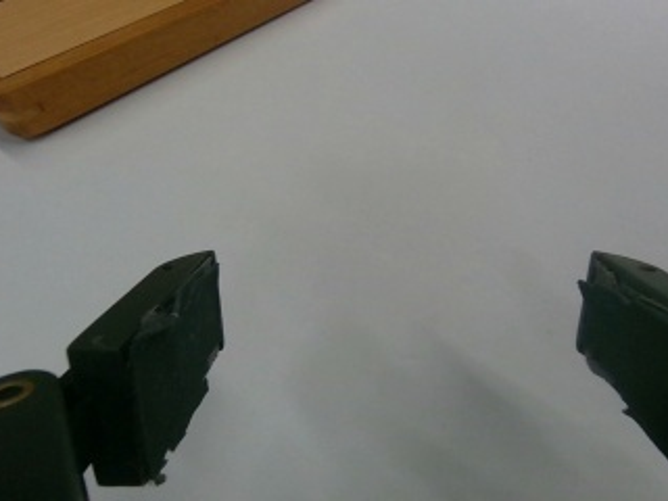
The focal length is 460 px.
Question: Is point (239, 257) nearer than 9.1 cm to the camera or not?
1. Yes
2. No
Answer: 2

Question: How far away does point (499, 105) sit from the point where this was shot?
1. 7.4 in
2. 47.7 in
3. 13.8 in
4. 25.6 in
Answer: 1

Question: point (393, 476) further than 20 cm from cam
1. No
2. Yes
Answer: 1

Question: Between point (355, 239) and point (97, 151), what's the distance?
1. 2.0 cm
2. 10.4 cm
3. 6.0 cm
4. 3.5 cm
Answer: 2

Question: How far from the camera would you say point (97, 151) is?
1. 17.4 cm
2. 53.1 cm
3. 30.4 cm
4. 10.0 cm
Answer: 1

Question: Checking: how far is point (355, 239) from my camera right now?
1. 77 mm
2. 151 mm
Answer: 2

